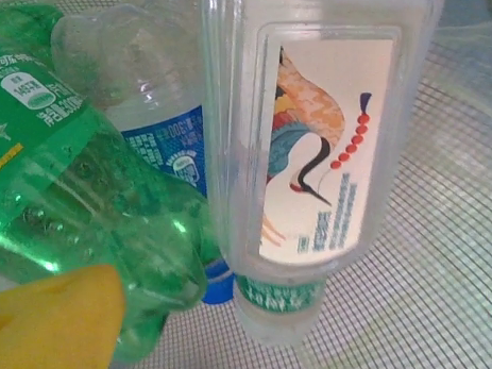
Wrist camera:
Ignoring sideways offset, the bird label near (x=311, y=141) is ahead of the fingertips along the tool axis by 0.03 m.
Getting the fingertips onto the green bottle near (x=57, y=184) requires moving 0.08 m left, 0.00 m up and 0.04 m forward.
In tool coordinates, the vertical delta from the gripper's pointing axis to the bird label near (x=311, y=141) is 0.02 m up.
